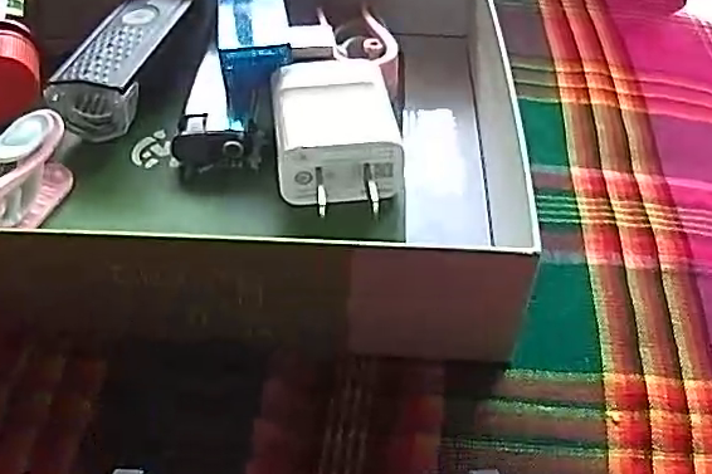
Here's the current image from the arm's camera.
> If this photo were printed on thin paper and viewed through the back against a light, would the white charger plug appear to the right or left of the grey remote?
left
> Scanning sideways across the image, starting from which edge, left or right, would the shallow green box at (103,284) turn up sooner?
left
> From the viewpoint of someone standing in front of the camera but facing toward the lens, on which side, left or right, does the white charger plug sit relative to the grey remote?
left
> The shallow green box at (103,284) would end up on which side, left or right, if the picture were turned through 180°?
right
